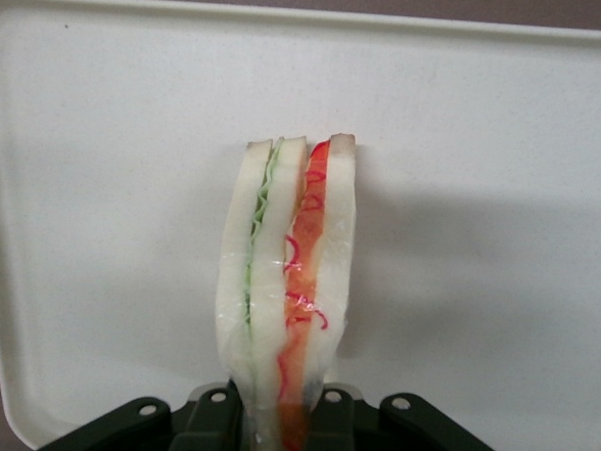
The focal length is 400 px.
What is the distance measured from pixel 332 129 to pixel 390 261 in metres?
0.075

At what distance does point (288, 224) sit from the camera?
0.154 metres

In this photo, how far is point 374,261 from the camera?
21.0 centimetres

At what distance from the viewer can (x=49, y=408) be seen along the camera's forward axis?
0.839 feet

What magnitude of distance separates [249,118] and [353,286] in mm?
103

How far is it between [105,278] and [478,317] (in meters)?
0.211

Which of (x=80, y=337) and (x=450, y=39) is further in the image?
(x=80, y=337)

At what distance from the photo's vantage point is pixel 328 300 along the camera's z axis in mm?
135

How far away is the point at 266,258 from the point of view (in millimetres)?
146

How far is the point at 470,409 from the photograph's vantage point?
0.226 meters

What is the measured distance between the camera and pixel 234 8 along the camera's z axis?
0.183 meters

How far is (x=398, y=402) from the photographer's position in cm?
11.1

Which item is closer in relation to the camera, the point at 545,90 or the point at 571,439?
the point at 545,90

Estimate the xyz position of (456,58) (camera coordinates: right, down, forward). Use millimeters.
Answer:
(72, -77, 184)

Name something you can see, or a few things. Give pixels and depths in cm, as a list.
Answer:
- sandwich (286, 283): 13.9 cm
- tray (492, 192): 19.6 cm

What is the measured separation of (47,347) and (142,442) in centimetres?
18.1

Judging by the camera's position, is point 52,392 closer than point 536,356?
No

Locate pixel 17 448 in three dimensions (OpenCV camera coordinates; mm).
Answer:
(-191, 151, 268)
